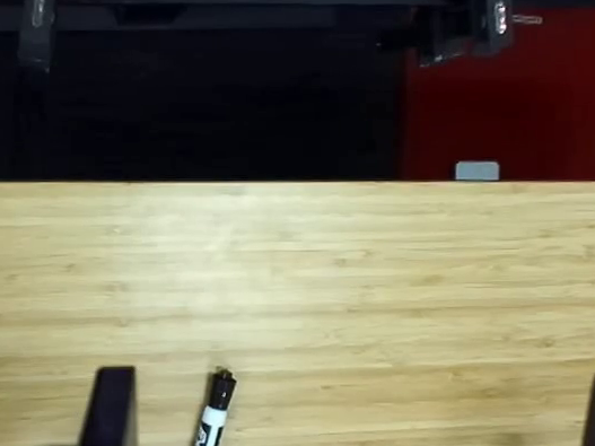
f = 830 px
How far away from the viewer does the spot at <85, 73> sit? Roughly is fine.
=> approximately 134 centimeters
Give me the range from the camera to the spot at <330, 242>. Roughly is fine.
=> approximately 63 centimeters
Say the depth of the spot at <280, 105>. Roughly is fine.
=> approximately 143 centimeters
Please identify which of the spot at <370, 416> and the spot at <591, 168> is nearest the camera.
=> the spot at <370, 416>
What distance separates the spot at <577, 20> from the camera? Roughly is fine.
=> approximately 155 centimeters
What depth does the camera see the spot at <486, 121> at? Roughly is fine.
=> approximately 153 centimeters
